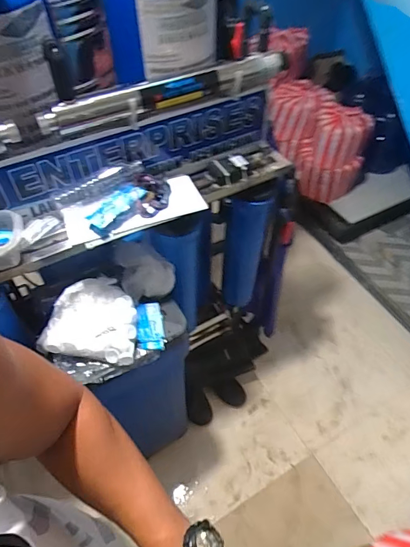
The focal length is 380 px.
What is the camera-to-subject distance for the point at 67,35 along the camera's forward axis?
1192 millimetres

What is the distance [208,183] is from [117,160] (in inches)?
8.49

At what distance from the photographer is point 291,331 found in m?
1.738

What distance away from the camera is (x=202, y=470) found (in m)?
1.426

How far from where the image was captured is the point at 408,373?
5.217 feet

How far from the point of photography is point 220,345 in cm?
163.6

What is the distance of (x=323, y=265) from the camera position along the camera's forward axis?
1.974 m

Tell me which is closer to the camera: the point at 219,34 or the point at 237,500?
the point at 219,34

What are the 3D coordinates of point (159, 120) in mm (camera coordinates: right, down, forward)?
(-97, -329, 810)

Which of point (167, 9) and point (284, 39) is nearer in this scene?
point (167, 9)

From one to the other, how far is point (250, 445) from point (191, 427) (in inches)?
9.47

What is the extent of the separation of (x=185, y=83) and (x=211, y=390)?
1.189 meters

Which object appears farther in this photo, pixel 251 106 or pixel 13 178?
pixel 251 106

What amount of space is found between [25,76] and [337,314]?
1.583 metres

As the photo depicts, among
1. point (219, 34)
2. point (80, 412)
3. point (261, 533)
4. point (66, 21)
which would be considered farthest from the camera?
point (261, 533)

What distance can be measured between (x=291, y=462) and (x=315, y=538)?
24.0 cm

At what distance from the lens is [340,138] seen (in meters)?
1.805

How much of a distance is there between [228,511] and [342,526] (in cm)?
39.9

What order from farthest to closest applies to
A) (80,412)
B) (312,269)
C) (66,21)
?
(312,269) → (66,21) → (80,412)

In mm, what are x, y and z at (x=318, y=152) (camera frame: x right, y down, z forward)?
(580, -621, 1932)

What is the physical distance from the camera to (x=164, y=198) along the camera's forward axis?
830 mm

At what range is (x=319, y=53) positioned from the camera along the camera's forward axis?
2351 mm

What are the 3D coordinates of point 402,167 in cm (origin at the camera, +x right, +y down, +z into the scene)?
(110.5, -59.2, 210.4)
